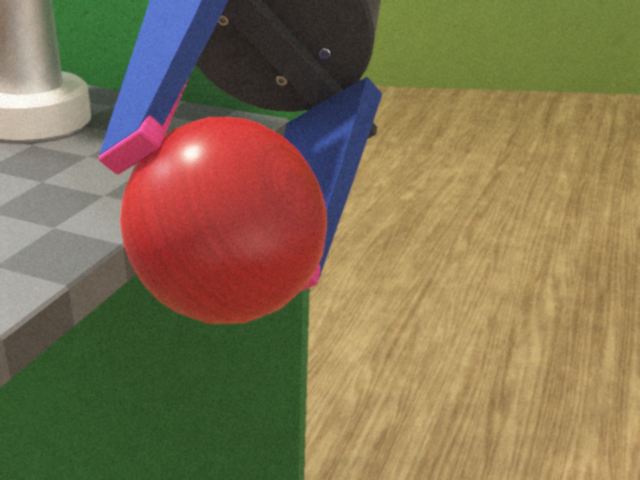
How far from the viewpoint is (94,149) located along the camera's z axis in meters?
0.621

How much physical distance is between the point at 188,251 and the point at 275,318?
0.643m

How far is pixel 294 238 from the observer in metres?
0.207

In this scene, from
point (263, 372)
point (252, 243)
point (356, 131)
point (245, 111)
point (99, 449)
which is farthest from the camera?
point (99, 449)

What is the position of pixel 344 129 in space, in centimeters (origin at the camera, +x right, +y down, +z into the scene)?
(0.9, -4.1, 28.3)

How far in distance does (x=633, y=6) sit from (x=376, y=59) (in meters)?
1.105

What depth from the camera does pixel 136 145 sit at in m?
0.209

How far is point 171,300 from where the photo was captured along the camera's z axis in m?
0.211

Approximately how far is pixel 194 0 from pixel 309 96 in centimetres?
7.8

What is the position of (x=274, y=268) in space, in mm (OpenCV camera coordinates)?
(-12, 8, 205)

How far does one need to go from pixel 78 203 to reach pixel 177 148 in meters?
0.354

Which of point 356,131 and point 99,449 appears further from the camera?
point 99,449

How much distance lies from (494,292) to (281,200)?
1797 mm

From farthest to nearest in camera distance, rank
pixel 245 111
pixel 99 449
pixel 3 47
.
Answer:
pixel 99 449 > pixel 245 111 > pixel 3 47

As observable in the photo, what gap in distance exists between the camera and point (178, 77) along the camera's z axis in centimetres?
22.1

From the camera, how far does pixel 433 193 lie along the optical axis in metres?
2.445

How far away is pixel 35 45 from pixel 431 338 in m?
1.298

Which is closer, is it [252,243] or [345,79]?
[252,243]

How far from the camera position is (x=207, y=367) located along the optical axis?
91.0 centimetres

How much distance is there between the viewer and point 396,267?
203.2cm

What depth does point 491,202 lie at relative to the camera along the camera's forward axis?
2.399 meters

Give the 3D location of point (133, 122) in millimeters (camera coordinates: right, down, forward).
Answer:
(-52, -33, 212)

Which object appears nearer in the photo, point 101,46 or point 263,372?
point 101,46
